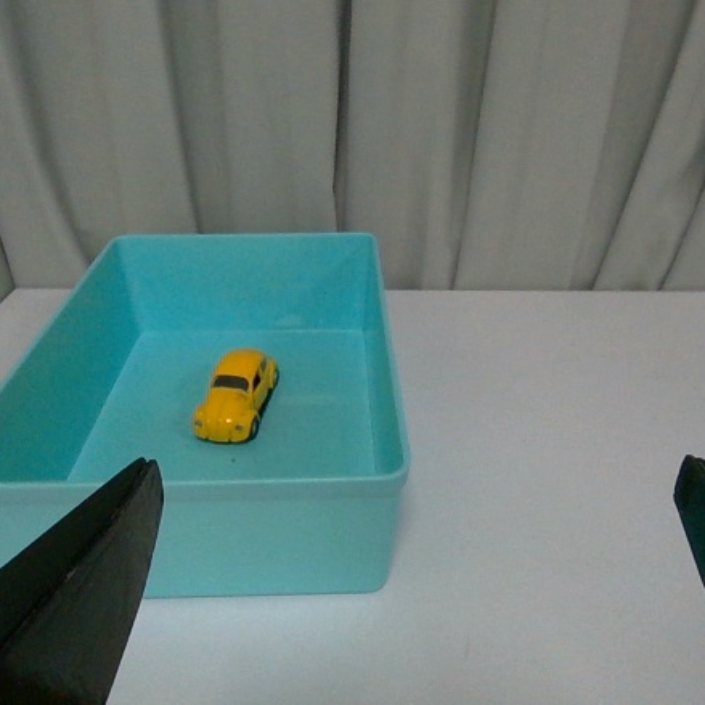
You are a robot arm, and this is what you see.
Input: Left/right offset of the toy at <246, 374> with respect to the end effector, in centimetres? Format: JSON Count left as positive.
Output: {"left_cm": 8.7}
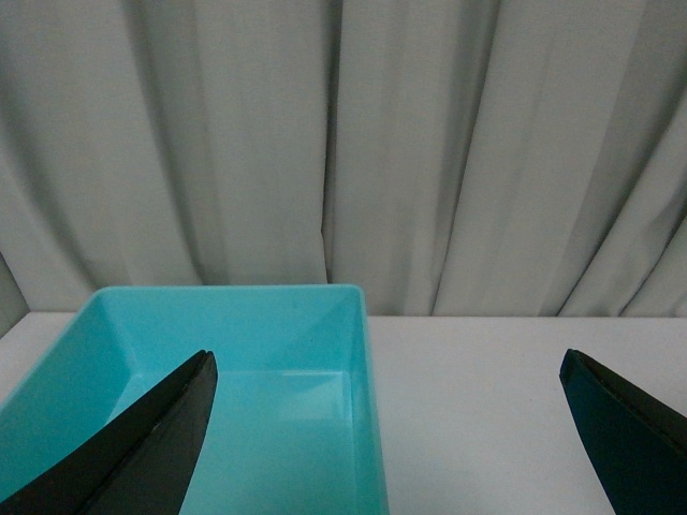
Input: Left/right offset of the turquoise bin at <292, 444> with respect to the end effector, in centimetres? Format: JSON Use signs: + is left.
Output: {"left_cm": 5.2}
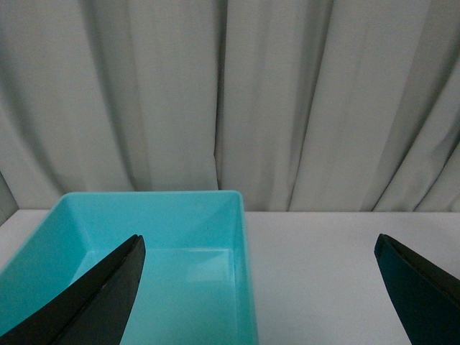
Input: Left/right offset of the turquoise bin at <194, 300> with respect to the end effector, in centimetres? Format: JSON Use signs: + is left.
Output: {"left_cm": 5.4}
